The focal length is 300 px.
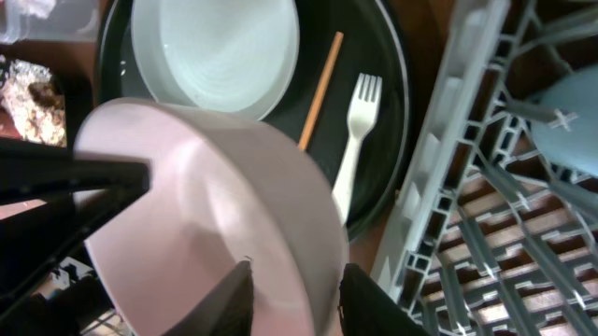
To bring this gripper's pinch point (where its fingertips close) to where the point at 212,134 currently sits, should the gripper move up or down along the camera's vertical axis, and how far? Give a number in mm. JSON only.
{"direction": "up", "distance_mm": 44}

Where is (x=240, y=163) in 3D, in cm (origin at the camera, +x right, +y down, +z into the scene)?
(-1.6, -0.1, 8.5)

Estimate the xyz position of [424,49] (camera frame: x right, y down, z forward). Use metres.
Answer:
(0.112, -0.103, 0.262)

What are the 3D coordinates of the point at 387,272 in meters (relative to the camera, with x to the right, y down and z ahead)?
(0.079, 0.091, 0.263)

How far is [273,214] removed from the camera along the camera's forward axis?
8.2cm

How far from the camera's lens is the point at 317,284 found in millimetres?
87

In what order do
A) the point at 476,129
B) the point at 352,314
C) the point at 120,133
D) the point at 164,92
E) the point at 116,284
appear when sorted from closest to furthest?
the point at 352,314 < the point at 120,133 < the point at 116,284 < the point at 476,129 < the point at 164,92

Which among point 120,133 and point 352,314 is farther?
point 120,133

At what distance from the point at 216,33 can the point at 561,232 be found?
369mm

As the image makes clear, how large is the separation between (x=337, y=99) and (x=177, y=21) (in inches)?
7.59

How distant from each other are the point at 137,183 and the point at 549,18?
0.30m

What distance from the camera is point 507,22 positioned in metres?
0.23

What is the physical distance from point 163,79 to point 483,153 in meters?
0.33

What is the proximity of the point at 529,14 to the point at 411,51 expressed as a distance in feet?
0.28

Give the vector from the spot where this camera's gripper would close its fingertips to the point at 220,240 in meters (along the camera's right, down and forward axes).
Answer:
(-0.039, 0.004, 0.065)

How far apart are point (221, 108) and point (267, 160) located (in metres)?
0.26

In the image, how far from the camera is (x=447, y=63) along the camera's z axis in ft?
0.73

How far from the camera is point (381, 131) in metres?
0.29

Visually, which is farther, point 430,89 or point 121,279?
point 430,89

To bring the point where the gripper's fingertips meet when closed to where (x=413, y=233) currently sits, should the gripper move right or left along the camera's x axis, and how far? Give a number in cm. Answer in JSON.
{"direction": "right", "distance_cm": 8.0}

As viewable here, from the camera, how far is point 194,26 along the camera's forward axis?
0.32 m

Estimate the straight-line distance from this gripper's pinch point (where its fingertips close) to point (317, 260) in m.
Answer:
0.01

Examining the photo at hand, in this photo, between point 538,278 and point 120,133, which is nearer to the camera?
point 120,133

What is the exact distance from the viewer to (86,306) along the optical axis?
0.41 m

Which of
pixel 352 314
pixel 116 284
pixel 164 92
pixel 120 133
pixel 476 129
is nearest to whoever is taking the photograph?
pixel 352 314

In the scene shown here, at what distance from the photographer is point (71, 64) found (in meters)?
0.39

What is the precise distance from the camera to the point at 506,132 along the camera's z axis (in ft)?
0.82
